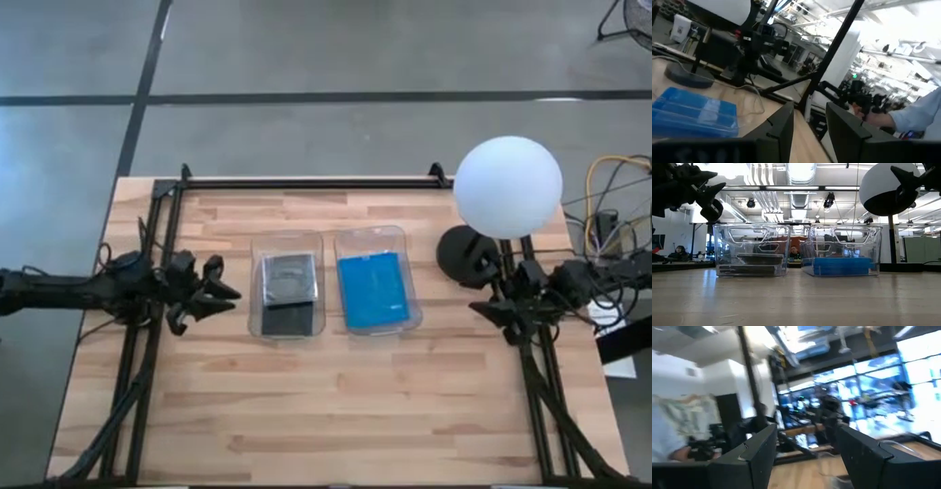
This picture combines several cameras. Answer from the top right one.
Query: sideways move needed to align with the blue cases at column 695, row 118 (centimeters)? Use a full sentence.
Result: The left-right offset of the blue cases at column 695, row 118 with respect to the end effector is 22.7 centimeters to the left.
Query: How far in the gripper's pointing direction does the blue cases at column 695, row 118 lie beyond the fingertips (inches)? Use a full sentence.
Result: The gripper's remaining advance to be level with the blue cases at column 695, row 118 is 6.4 inches.
